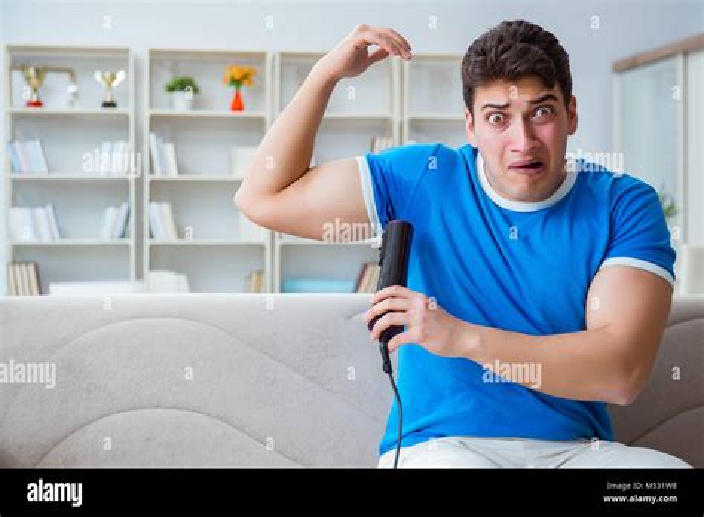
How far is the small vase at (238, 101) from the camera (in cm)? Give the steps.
Edges: (237, 87), (237, 112)
True size ≈ 13.1 cm
Apparent size = 112 − 87 = 25 px
Focal length ≈ 880 px
Depth = focal length × true size ÷ apparent size = 880 × 13.1 ÷ 25 = 461.1 cm
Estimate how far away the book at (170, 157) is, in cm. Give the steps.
Edges: (168, 142), (173, 176)
True size ≈ 18.1 cm
Apparent size = √((173 − 168)² + (176 − 142)²) = 34 px
Depth = focal length × true size ÷ apparent size = 880 × 18.1 ÷ 34 = 468.5 cm
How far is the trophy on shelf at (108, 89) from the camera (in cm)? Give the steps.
Edges: (109, 70), (109, 108)
True size ≈ 19.6 cm
Apparent size = 108 − 70 = 38 px
Depth = focal length × true size ÷ apparent size = 880 × 19.6 ÷ 38 = 453.9 cm
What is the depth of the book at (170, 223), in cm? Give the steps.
Edges: (165, 202), (173, 240)
True size ≈ 20.5 cm
Apparent size = √((173 − 165)² + (240 − 202)²) = 39 px
Depth = focal length × true size ÷ apparent size = 880 × 20.5 ÷ 39 = 462.6 cm
